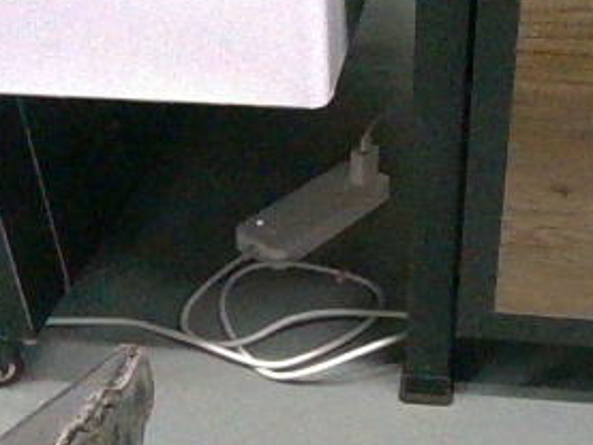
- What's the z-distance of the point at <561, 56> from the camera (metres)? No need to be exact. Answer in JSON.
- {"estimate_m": 0.60}
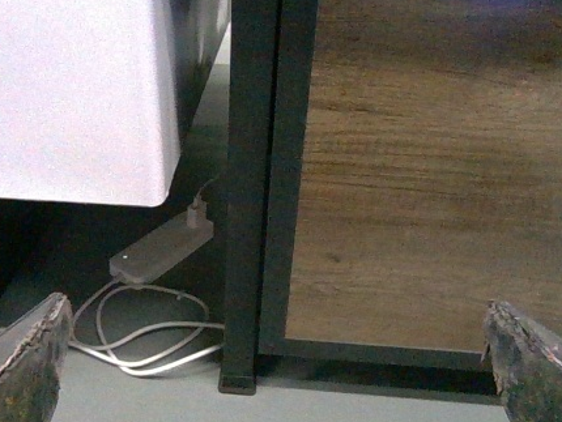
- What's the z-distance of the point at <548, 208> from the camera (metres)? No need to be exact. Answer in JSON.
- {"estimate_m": 0.53}
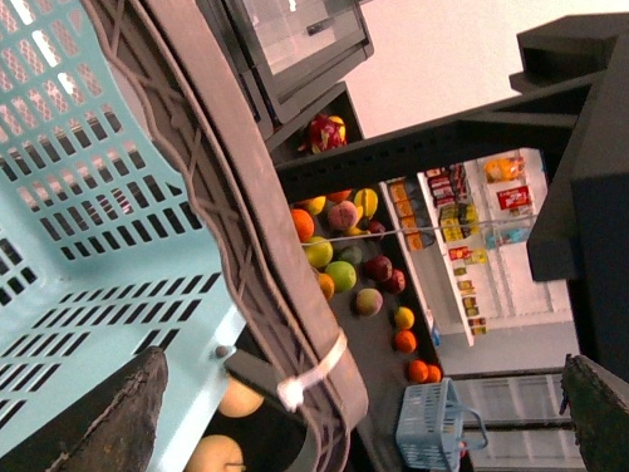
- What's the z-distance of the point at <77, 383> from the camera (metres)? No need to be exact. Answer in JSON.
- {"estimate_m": 0.29}
